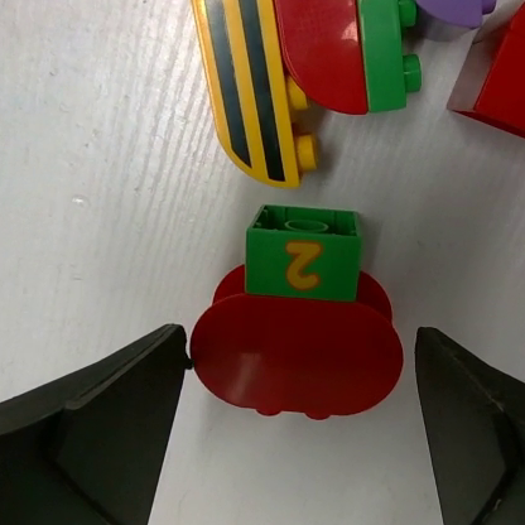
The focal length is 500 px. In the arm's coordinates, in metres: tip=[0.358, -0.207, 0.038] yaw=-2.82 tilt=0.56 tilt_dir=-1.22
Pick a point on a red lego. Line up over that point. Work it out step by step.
Red lego: at (316, 5)
Spot straight below the gripper: (298, 338)
Offset right in the picture ≈ 0.006 m
Offset up in the picture ≈ 0.088 m
Picture right, in the arm's axes = (cos(yaw), sin(yaw)) = (cos(-2.82), sin(-2.82)) = (-0.949, -0.316)
Picture up, in the arm's axes = (-sin(yaw), cos(yaw)) = (0.316, -0.949)
Move = offset right × picture right + offset up × picture up = 0.006 × (-0.949, -0.316) + 0.088 × (0.316, -0.949) = (0.022, -0.085) m
Target = tip + move = (0.358, -0.207) + (0.022, -0.085) = (0.380, -0.292) m
Distance to move = √(0.022² + (-0.085)²) = 0.088 m
Lined up before the move (within 0.02 m)? 0.088 ≥ 0.02, so no
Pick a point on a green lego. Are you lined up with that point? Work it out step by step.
Green lego: at (304, 251)
Spot straight below the gripper: (298, 338)
Offset right in the picture ≈ 0.002 m
Offset up in the picture ≈ 0.028 m
Picture right, in the arm's axes = (cos(yaw), sin(yaw)) = (cos(-2.82), sin(-2.82)) = (-0.949, -0.316)
Picture up, in the arm's axes = (-sin(yaw), cos(yaw)) = (0.316, -0.949)
Move = offset right × picture right + offset up × picture up = 0.002 × (-0.949, -0.316) + 0.028 × (0.316, -0.949) = (0.007, -0.027) m
Target = tip + move = (0.358, -0.207) + (0.007, -0.027) = (0.365, -0.234) m
Distance to move = √(0.007² + (-0.027)²) = 0.028 m
Lined up (within 0.02 m)? 0.028 ≥ 0.02, so no
